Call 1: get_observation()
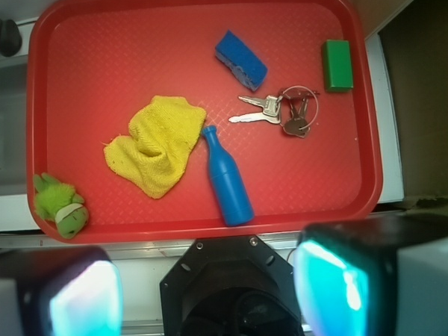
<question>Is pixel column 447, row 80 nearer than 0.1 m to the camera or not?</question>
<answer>no</answer>
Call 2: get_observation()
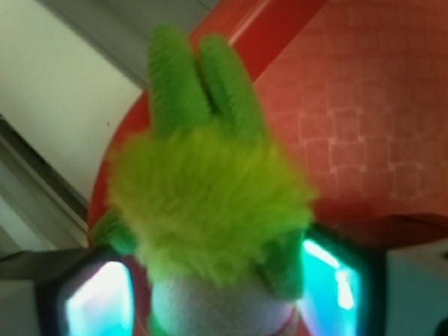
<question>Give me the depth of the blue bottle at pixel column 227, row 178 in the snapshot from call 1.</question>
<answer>roughly 0.253 m</answer>
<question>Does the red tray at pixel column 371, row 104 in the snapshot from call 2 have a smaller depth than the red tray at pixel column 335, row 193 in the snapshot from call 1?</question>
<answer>yes</answer>
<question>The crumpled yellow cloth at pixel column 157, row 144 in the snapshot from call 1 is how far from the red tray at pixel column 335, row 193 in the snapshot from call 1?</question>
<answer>roughly 0.211 m</answer>
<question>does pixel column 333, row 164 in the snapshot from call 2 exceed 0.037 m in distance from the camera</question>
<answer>yes</answer>
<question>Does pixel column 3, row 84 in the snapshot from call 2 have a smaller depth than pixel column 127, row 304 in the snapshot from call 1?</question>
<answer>yes</answer>
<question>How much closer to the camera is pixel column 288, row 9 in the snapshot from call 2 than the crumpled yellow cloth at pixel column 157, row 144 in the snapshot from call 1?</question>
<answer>0.170 m</answer>
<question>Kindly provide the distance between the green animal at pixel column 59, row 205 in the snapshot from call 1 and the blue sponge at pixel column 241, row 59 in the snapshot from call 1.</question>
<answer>roughly 0.251 m</answer>
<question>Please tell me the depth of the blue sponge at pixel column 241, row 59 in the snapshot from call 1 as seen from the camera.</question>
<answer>roughly 0.276 m</answer>
